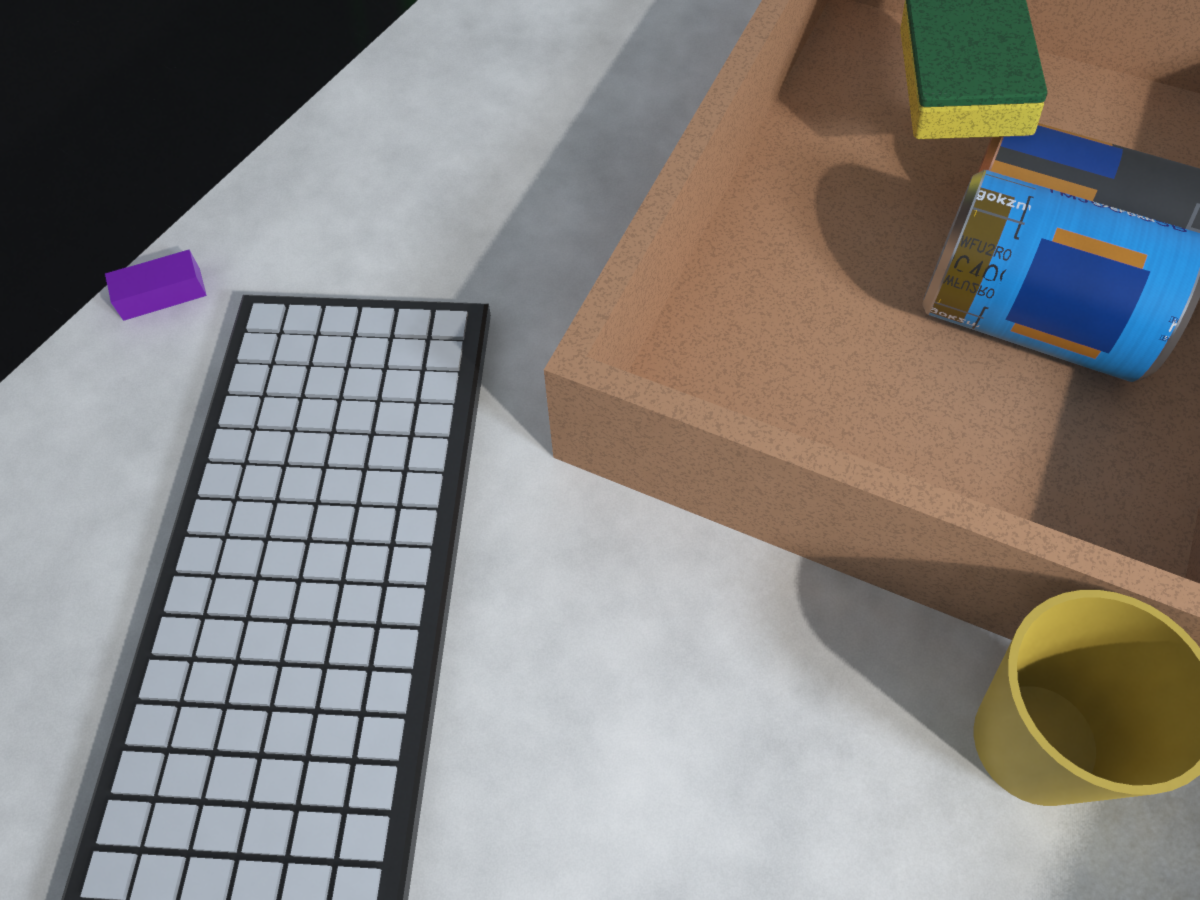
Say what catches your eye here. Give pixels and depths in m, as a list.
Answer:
- keyboard (297,615): 0.434 m
- can (1066,276): 0.457 m

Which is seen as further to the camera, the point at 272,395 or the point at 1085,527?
the point at 272,395

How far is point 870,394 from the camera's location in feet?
1.650

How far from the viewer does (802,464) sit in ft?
1.316

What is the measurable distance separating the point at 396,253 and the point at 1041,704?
392 mm

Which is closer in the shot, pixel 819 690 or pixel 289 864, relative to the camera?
pixel 289 864

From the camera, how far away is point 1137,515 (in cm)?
46.7

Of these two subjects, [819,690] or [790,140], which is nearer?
[819,690]

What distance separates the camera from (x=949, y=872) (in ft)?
1.294

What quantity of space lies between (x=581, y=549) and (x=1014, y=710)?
19.6cm

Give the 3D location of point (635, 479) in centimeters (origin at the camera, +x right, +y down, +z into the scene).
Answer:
(1.7, 1.4, 47.2)

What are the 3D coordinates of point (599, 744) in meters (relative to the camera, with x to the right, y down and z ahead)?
(0.000, 0.123, 0.421)

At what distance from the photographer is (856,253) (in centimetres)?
54.9

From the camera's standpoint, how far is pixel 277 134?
60.6 cm

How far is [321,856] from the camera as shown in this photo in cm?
38.5

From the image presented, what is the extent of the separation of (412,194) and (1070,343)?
0.359 metres

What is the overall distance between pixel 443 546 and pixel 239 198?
26.6cm

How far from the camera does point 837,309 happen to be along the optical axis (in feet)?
1.739
